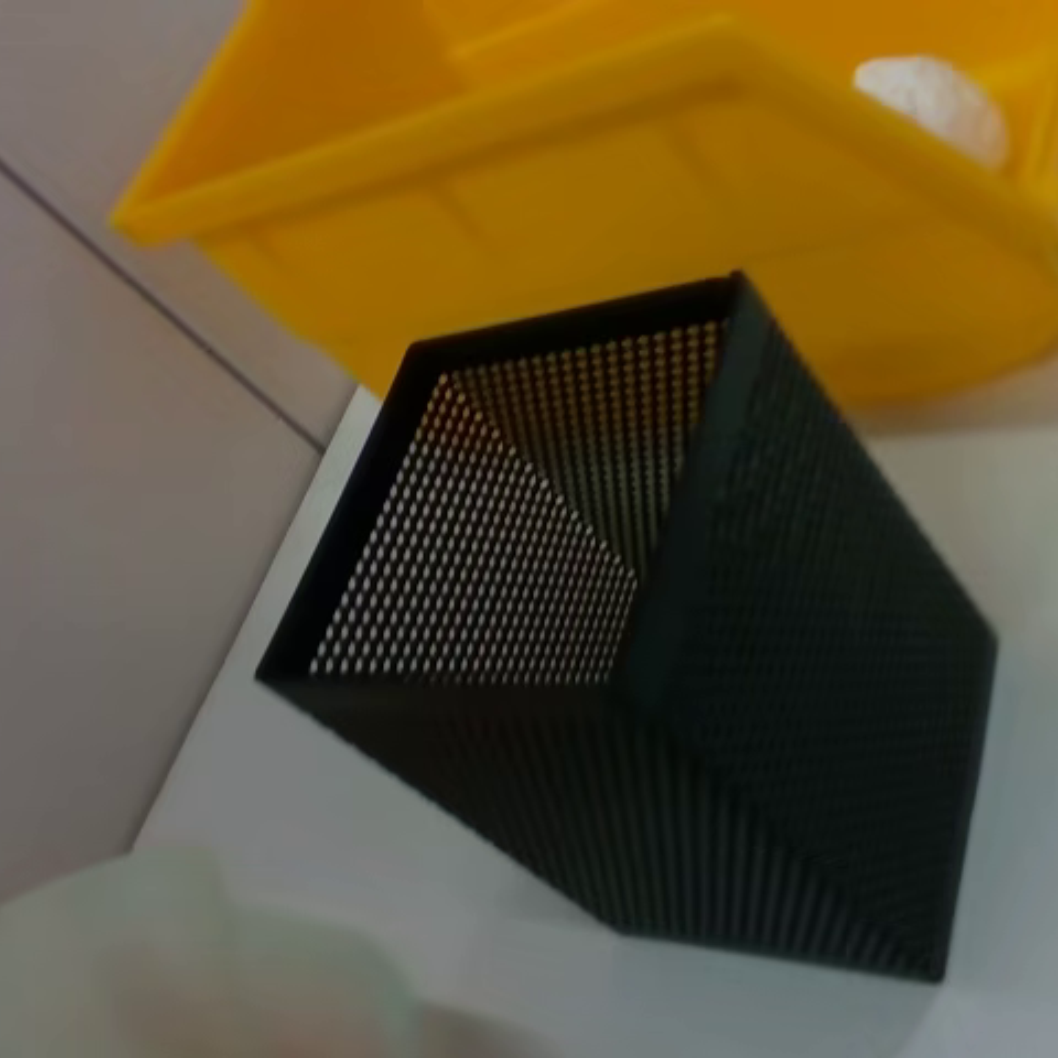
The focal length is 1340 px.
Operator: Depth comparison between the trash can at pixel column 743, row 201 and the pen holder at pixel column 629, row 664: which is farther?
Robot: trash can
